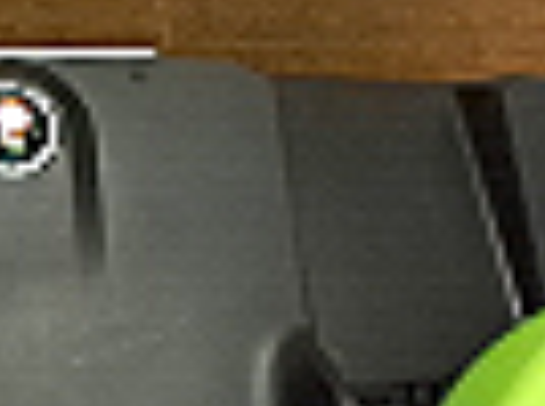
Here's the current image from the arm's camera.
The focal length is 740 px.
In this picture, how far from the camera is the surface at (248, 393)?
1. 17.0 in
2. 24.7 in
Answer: 1.
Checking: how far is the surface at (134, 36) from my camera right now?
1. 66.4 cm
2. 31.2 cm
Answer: 1.
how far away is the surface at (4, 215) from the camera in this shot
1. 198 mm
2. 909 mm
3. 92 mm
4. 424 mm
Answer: 4.
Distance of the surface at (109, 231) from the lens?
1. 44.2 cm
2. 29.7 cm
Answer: 1.
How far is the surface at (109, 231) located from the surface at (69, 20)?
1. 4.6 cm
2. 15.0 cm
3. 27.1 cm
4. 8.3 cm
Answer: 3.
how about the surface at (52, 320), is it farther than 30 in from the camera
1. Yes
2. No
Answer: 2.
